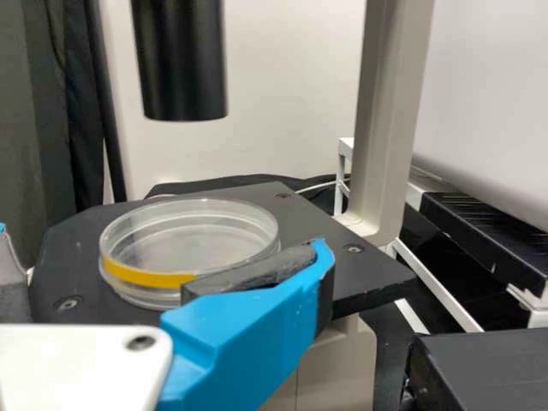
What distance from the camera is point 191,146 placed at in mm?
949

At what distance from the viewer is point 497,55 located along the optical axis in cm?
30.4

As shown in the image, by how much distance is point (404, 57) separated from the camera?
235mm

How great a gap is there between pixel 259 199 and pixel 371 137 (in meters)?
0.099

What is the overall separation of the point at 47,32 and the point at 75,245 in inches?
31.13

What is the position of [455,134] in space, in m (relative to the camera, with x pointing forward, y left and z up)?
(0.353, -0.168, 0.063)

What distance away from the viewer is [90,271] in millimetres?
201

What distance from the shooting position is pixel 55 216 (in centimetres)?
91.2

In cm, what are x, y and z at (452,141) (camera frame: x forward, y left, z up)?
(35.7, -16.7, 5.7)

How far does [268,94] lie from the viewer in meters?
0.933

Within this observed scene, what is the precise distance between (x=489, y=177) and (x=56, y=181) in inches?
35.00

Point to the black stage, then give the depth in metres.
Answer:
[308, 218], 0.272 metres

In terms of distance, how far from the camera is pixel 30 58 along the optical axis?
0.805m

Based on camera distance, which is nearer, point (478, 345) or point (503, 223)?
point (478, 345)

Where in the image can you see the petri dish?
(190, 245)

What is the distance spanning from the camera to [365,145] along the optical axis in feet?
0.907

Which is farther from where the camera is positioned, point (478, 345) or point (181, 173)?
point (181, 173)

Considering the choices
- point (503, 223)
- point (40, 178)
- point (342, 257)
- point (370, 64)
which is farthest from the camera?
point (40, 178)

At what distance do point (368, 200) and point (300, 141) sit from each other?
717mm
